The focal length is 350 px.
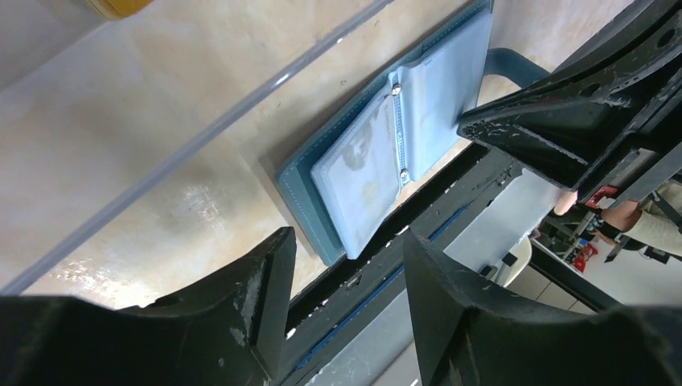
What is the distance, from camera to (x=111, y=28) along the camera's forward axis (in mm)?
89

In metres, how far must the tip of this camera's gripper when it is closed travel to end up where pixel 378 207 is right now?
0.072

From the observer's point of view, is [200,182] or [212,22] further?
[200,182]

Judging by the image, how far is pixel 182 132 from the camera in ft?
0.389

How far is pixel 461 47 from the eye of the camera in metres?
0.188

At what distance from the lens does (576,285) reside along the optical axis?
13.143 feet

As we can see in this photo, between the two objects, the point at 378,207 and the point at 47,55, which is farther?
the point at 378,207

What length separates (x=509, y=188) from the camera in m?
0.468

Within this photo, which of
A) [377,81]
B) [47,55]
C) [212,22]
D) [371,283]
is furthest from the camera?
[371,283]

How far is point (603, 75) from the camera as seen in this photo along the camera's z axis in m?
0.169

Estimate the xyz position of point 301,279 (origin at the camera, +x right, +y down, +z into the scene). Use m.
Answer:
(-0.031, 0.058, 0.234)

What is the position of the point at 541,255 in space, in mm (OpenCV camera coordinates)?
(2393, 765, 4237)

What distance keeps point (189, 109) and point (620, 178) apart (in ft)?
0.696

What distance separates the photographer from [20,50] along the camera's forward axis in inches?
3.16

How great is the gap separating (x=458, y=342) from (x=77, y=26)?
0.383ft

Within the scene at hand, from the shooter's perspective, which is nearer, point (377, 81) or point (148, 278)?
point (148, 278)

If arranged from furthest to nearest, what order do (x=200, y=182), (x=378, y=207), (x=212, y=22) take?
(x=378, y=207) > (x=200, y=182) > (x=212, y=22)

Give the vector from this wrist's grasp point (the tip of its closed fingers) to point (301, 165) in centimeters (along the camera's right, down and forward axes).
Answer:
(-2.1, -3.2, 1.1)

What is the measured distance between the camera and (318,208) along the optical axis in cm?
18.5

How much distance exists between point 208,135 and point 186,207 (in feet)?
0.104

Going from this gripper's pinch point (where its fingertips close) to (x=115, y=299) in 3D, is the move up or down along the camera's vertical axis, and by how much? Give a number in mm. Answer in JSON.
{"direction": "down", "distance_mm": 24}

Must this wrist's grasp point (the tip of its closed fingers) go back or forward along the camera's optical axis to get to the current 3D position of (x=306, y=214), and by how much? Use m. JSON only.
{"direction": "forward", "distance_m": 0.033}

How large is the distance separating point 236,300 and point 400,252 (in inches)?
10.50

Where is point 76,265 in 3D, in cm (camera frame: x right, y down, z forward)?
(-9.4, 2.5, 12.0)

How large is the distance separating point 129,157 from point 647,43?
0.218m

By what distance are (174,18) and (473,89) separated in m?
0.185

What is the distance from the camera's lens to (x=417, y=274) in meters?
0.119
